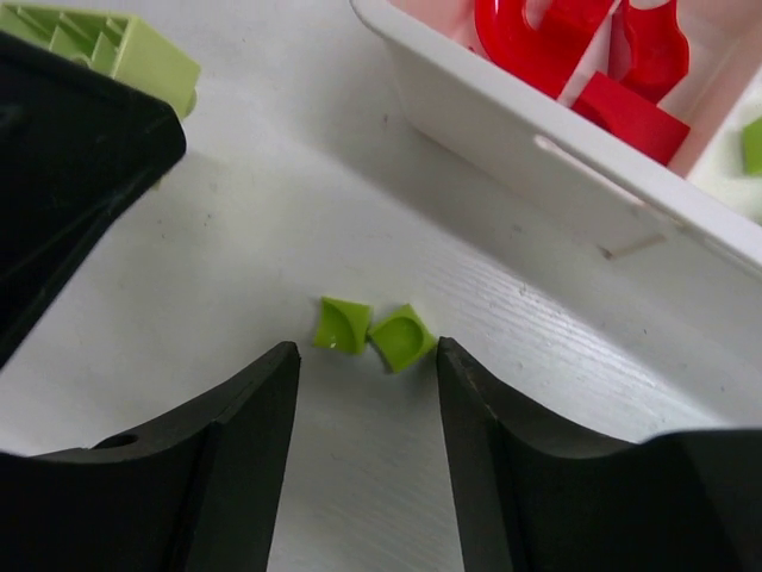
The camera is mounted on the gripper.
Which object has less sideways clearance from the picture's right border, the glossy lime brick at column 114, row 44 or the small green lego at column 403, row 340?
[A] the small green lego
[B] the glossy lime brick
A
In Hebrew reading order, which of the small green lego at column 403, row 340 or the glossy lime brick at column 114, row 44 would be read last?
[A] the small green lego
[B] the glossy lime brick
B
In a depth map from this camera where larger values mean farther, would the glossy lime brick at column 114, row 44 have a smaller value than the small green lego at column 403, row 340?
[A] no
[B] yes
B
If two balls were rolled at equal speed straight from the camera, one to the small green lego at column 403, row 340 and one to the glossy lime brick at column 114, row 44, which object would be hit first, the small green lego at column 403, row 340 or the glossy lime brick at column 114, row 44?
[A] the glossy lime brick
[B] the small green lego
A
